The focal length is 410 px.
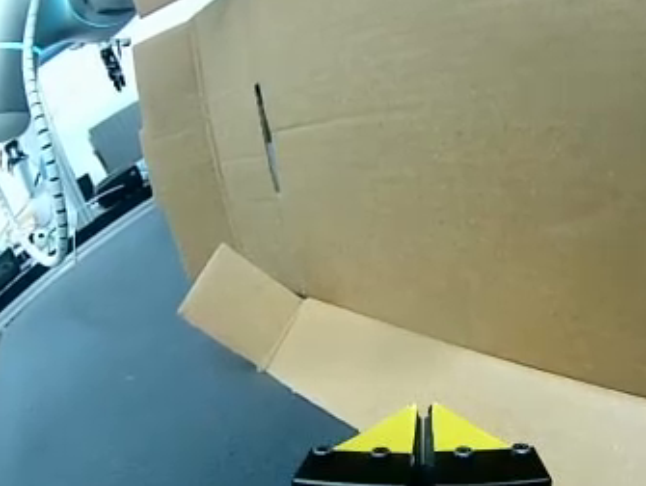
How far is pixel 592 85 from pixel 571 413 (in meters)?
0.084

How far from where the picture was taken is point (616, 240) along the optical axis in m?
0.071

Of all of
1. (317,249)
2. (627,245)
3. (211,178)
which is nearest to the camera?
(627,245)

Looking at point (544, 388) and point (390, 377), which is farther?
point (390, 377)

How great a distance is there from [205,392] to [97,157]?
2996 mm

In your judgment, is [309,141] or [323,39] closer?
[323,39]

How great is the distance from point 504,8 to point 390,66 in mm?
36

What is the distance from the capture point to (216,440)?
136mm

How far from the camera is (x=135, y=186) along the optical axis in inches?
48.65

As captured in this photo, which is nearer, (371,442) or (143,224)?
(371,442)

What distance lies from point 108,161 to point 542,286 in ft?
9.932

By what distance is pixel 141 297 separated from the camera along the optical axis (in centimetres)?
29.4

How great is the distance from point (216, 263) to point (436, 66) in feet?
0.399

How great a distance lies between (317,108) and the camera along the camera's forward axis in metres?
0.128

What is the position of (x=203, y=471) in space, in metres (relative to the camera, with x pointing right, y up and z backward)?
(-0.047, -0.078, -0.124)

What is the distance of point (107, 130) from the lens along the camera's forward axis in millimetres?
2622

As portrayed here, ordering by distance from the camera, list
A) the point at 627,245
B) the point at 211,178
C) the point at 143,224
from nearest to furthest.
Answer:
the point at 627,245 → the point at 211,178 → the point at 143,224

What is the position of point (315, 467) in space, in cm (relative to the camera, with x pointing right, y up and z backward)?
(-0.4, -4.7, -7.7)

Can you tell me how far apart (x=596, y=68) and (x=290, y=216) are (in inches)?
5.00

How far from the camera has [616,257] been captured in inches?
2.85

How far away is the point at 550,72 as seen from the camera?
0.223 ft

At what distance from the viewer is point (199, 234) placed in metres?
0.208

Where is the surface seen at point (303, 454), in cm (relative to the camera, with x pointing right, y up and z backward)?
(-0.9, -6.6, -11.8)
